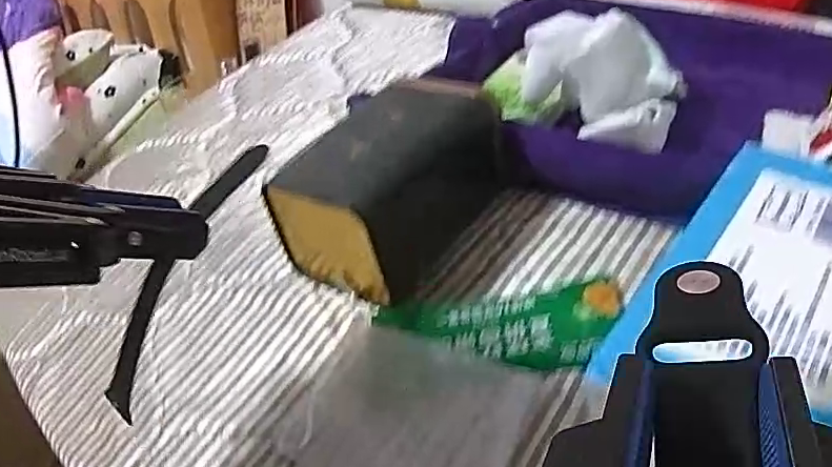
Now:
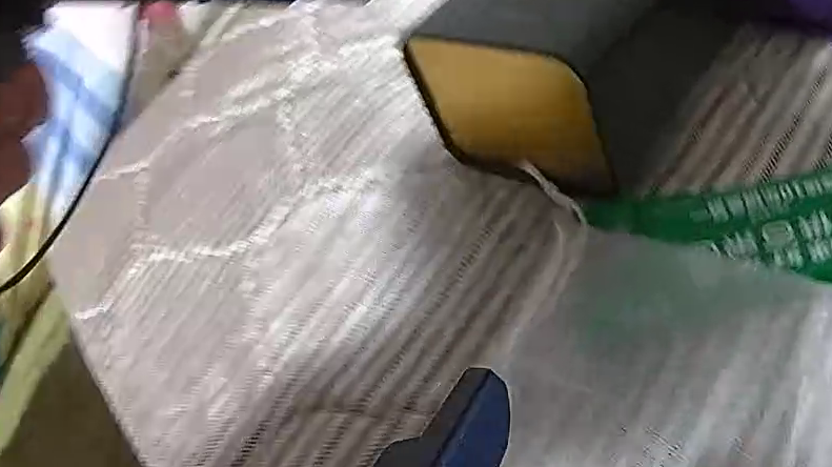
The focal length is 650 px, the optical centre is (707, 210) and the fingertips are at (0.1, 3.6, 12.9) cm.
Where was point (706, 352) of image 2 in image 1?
[432, 410]
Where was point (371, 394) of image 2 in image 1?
[227, 426]
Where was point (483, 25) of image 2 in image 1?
[312, 182]
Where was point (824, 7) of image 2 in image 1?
[558, 175]
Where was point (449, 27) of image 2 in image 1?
[292, 181]
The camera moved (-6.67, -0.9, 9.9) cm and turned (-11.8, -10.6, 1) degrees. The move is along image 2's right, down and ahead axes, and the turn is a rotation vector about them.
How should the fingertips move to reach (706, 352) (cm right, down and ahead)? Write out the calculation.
In image 1: (432, 410)
Lens distortion: too large to triangulate
Estimated depth ~ 18.1 cm
Right of the camera = (x - centre x) * depth / focal length = (706 - 707) * 18.1 / 650 = 0.0 cm
Down from the camera = (y - centre y) * depth / focal length = (352 - 210) * 18.1 / 650 = 4.0 cm
Offset = (right, down, depth) - fingertips = (0.0, 4.0, 18.1) - (0.1, 3.6, 12.9) = (-0.1, 0.4, 5.2) cm
Between the fingers? no
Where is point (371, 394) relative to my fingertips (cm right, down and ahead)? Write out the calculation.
In image 1: (227, 426)
Lens distortion: too large to triangulate
Estimated depth ~ 18.1 cm
Right of the camera ~ -10.7 cm
Down from the camera ~ 5.9 cm
Offset = (right, down, depth) - fingertips = (-10.7, 5.9, 18.1) - (0.1, 3.6, 12.9) = (-10.8, 2.3, 5.2) cm
Between the fingers? no
